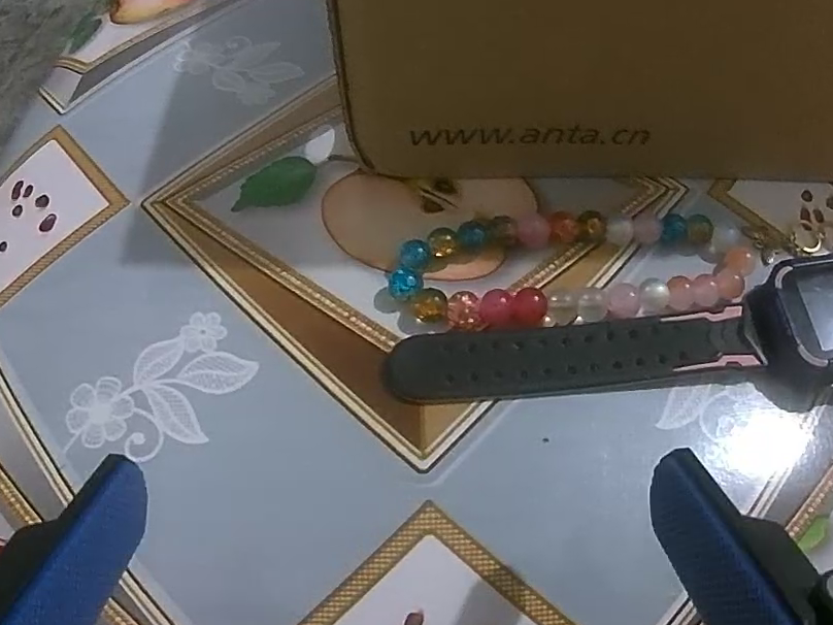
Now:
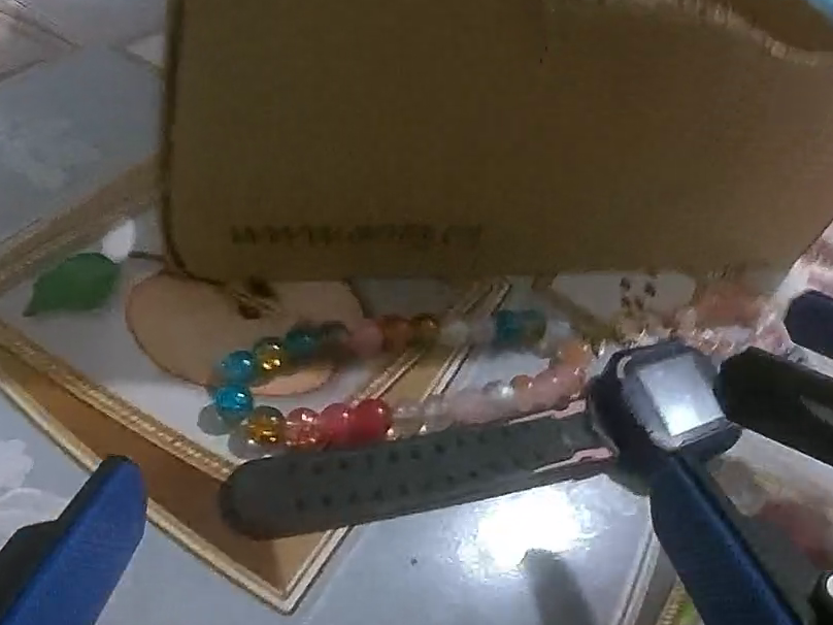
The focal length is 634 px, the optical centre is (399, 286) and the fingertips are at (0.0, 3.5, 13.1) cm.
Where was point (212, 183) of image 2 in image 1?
[386, 95]
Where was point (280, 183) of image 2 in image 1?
[452, 89]
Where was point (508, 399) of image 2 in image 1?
[663, 298]
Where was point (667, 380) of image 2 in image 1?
[827, 295]
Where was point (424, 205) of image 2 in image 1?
[587, 112]
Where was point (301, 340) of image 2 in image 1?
[472, 232]
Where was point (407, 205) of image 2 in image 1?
[572, 112]
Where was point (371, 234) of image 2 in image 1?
[541, 137]
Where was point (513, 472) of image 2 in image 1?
[657, 369]
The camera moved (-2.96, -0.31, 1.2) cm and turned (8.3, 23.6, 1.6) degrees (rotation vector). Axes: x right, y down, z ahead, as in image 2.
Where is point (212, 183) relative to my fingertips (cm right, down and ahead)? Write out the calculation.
Match in image 1: (386, 95)
Lens distortion: small
With the camera's turn undone = (386, 95) rotated by (-8.3, -23.6, -1.6) degrees = (107, 183)
Parallax in x = 107 - 212 = -105 px
Pixels from centre = 107 - 399 = -292 px
Depth = (focal length × move right - pixels from centre × move ahead) / parallax = (634 × (-2.96) - (-292) × 1.2) / (-105) = (-1876.64 - (-350.4)) / (-105) = -1526.24 / (-105) = 14.5 cm
Right of the camera ≈ -4.5 cm
Down from the camera ≈ -2.5 cm
Offset = (right, down, depth) - fingertips = (-4.5, -2.5, 14.5) - (0.0, 3.5, 13.1) = (-4.5, -6.0, 1.4) cm
If I closed now, would that point be between the fingertips? no
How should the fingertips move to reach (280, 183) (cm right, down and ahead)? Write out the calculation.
Match in image 1: (452, 89)
Lens distortion: small
With the camera's turn undone = (452, 89) rotated by (-8.3, -23.6, -1.6) degrees = (181, 182)
Parallax in x = 181 - 280 = -99 px
Pixels from centre = 181 - 399 = -218 px
Depth = (focal length × move right - pixels from centre × move ahead) / parallax = (634 × (-2.96) - (-218) × 1.2) / (-99) = (-1876.64 - (-261.6)) / (-99) = -1615.04 / (-99) = 16.3 cm
Right of the camera = (x - centre x) × depth / focal length = (280 - 399) × 16.3 / 634 = -3.1 cm
Down from the camera = (y - centre y) × depth / focal length = (183 - 286) × 16.3 / 634 = -2.6 cm
Offset = (right, down, depth) - fingertips = (-3.1, -2.6, 16.3) - (0.0, 3.5, 13.1) = (-3.1, -6.1, 3.2) cm
If I closed now, would that point be between the fingertips? no
